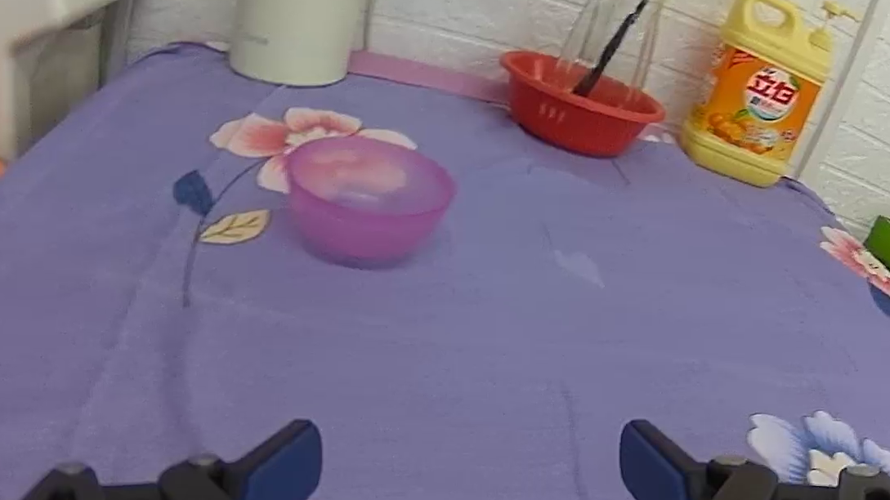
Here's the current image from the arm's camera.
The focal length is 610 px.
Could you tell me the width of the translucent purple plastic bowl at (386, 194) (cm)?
9.3 cm
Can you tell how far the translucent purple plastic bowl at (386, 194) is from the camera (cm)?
38.5 cm
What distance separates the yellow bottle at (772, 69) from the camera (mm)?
643 mm
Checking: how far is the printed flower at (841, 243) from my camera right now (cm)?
65.5 cm
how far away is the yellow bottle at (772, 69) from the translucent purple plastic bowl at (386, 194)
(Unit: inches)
20.3 in
